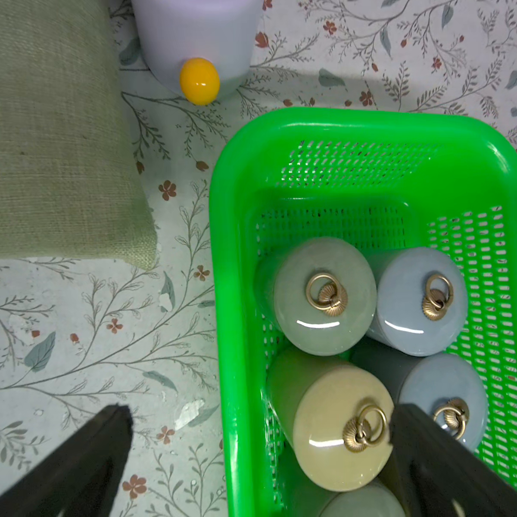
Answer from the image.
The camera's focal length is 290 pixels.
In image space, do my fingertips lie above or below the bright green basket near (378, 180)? below
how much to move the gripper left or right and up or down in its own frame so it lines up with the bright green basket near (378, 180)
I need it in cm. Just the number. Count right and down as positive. [10.6, -2.2]
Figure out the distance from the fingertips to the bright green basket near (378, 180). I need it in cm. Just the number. 24.7
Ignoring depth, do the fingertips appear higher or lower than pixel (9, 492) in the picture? higher
